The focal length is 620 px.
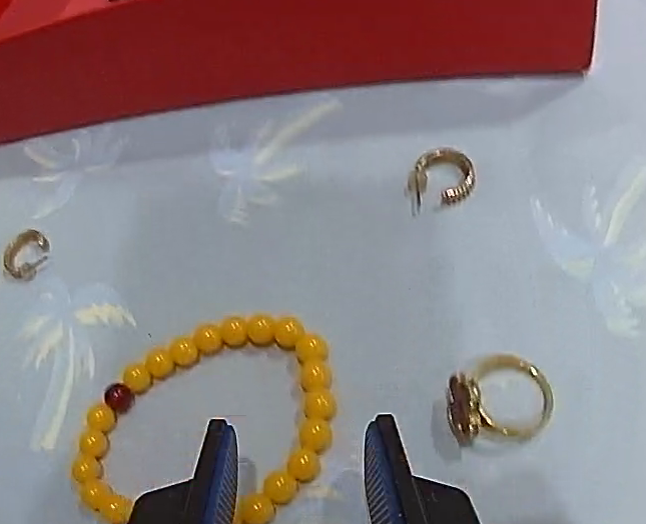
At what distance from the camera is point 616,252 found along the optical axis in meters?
0.148

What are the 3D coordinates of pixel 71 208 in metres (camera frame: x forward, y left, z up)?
(0.202, 0.087, 0.019)

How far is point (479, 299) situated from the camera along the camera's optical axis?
0.150 meters

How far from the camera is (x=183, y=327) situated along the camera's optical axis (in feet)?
0.542

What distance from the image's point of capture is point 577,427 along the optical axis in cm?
12.7

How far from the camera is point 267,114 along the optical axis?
0.203 meters

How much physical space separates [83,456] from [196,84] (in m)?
0.126

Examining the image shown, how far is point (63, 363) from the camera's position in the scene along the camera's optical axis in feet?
0.550

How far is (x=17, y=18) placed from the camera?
0.825 feet

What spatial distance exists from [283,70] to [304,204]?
0.049 m

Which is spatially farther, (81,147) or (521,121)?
(81,147)

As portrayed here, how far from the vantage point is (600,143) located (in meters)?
0.167

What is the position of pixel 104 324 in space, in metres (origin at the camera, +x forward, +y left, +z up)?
(0.172, 0.063, -0.018)

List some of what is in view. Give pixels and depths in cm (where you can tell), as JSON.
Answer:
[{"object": "red tray", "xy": [296, 56], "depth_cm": 19.0}, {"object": "yellow bead bracelet", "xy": [311, 366]}]

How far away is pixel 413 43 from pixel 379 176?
1.71 inches

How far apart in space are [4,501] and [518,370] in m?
0.140

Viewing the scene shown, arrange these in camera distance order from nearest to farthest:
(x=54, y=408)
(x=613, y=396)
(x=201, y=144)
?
1. (x=613, y=396)
2. (x=54, y=408)
3. (x=201, y=144)

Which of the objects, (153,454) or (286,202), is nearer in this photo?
(153,454)
